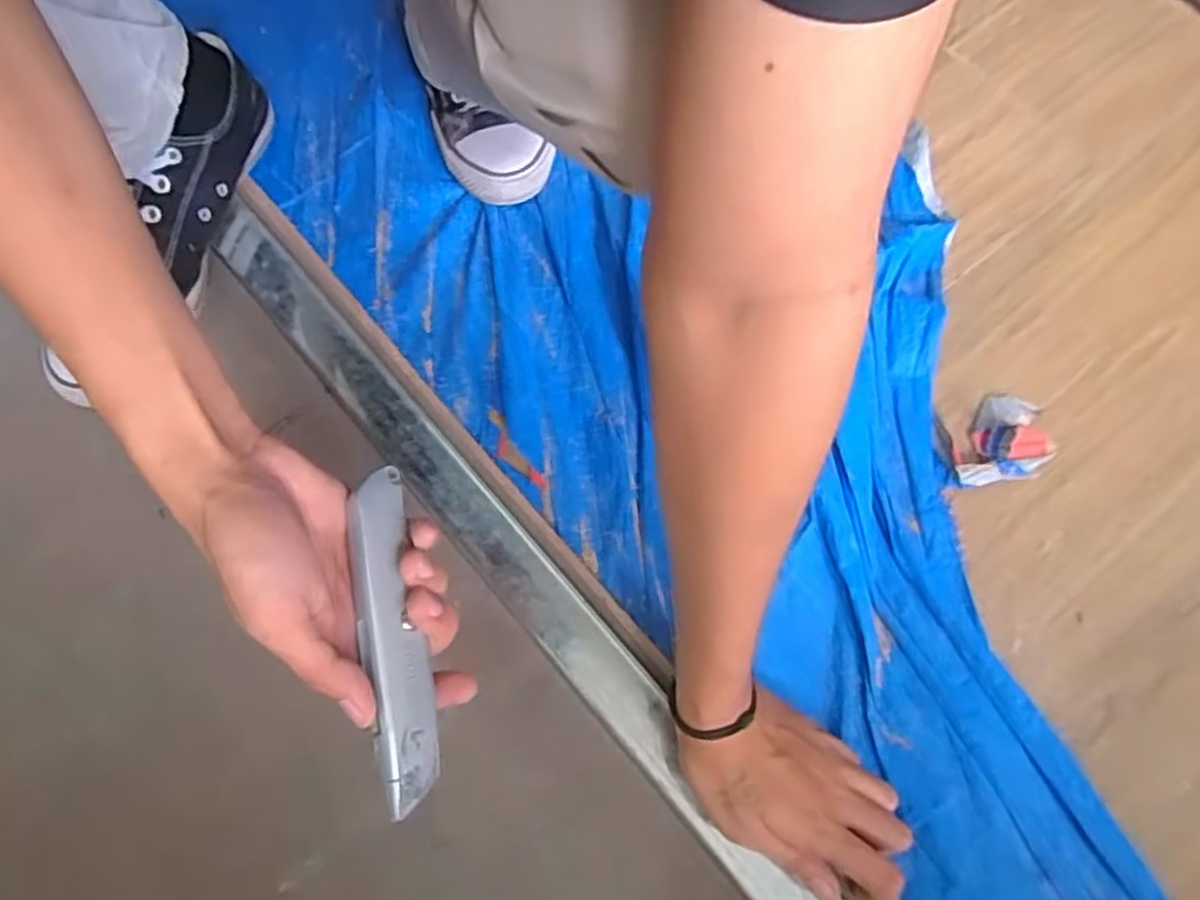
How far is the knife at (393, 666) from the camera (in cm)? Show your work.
Edges: (366, 477), (417, 805)
True span across the line of sight ≈ 14.4 cm
Span in pixels = √((417 - 366)² + (805 - 477)²) = 332 px
Focal length ≈ 750 px
Distance = focal length × true span / span in pixels = 750 × 14.4 / 332 = 32.5 cm
